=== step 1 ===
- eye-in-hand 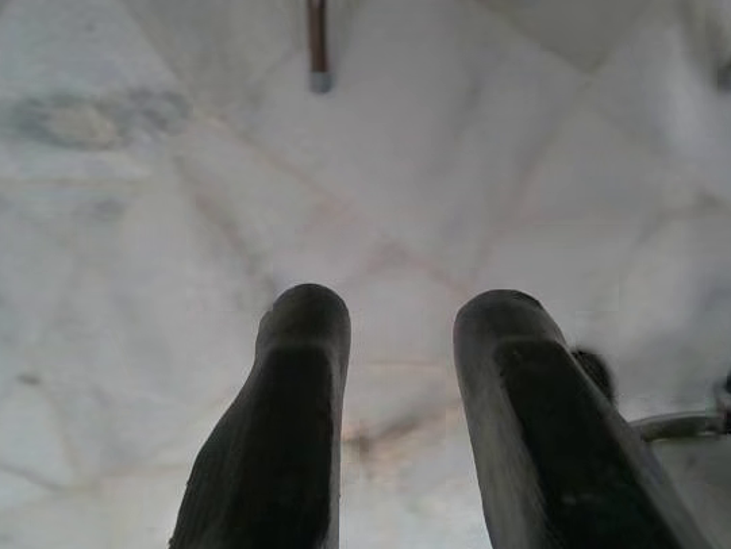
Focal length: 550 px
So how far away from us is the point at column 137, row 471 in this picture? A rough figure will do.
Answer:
Close to 702 mm.
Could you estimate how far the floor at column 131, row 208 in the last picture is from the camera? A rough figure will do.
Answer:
Maybe 711 mm.
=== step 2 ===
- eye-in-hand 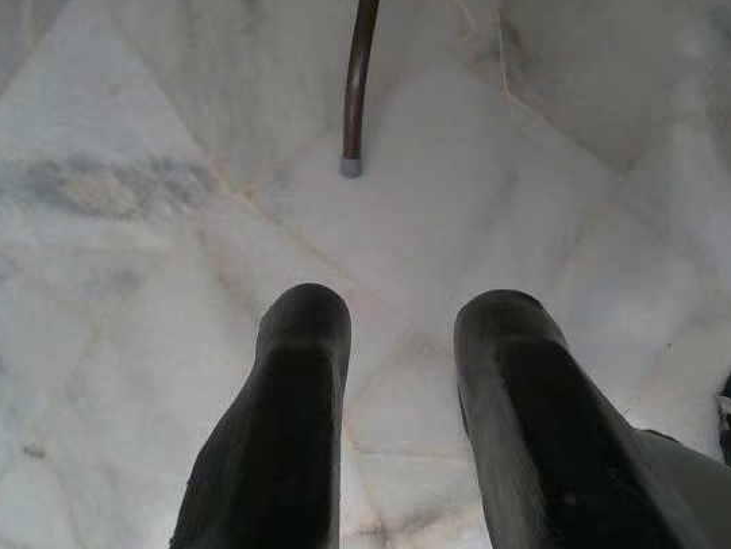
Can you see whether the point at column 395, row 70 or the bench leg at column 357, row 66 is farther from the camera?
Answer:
I'd go with the point at column 395, row 70.
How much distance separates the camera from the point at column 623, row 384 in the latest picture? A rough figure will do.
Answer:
The depth is 612 mm.
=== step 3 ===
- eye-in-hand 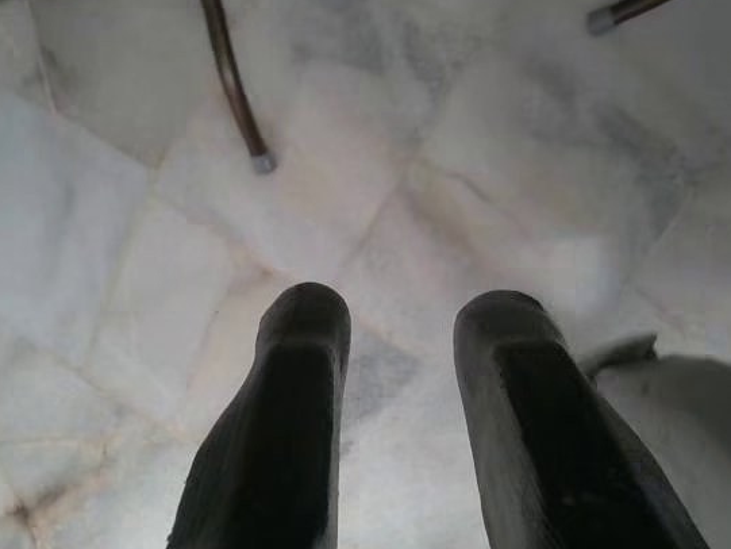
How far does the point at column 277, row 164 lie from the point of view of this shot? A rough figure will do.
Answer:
The depth is 663 mm.
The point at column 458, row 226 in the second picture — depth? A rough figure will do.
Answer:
The camera is 643 mm from the point at column 458, row 226 in the second picture.
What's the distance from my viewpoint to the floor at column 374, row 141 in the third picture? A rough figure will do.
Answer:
It's about 646 mm away.
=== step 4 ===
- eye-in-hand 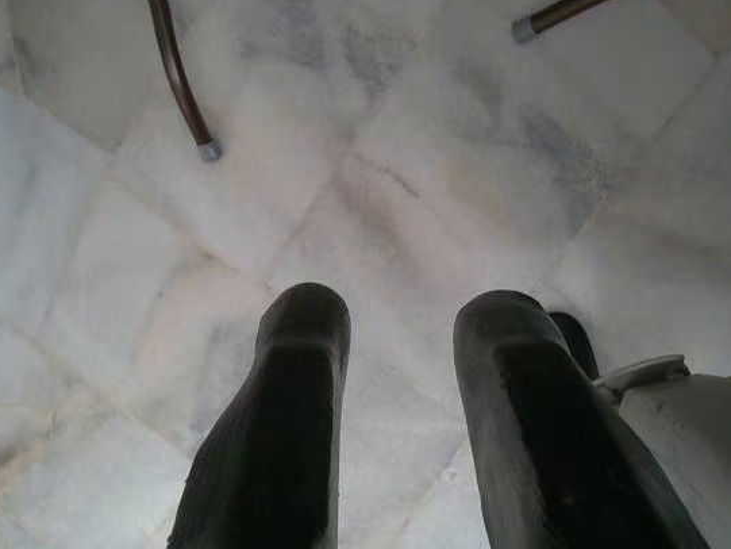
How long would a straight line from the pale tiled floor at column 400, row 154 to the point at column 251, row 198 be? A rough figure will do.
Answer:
Somewhere around 188 mm.
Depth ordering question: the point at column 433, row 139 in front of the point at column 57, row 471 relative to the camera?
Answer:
yep
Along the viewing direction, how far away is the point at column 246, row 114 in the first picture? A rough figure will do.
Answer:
Looks like 690 mm.
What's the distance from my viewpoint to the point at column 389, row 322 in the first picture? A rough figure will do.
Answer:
Around 651 mm.
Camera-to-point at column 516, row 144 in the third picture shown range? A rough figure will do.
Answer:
About 620 mm from the camera.
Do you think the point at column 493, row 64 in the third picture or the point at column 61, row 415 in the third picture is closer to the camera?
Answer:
The point at column 493, row 64 in the third picture is closer.
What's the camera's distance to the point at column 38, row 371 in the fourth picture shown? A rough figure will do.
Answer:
755 mm.
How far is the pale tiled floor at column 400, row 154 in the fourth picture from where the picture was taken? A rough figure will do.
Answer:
Around 657 mm.
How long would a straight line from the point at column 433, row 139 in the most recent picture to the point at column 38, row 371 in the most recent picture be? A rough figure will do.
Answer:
The distance is about 602 mm.
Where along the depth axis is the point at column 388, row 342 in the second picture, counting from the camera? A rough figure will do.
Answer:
The point at column 388, row 342 in the second picture sits about 646 mm away.
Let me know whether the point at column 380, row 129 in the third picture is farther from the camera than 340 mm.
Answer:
yep
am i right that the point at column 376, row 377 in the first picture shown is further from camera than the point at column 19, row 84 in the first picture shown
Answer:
nope
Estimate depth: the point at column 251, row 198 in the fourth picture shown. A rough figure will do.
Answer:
Depth: 690 mm.
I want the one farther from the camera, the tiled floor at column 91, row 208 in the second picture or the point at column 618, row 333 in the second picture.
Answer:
My answer is the tiled floor at column 91, row 208 in the second picture.
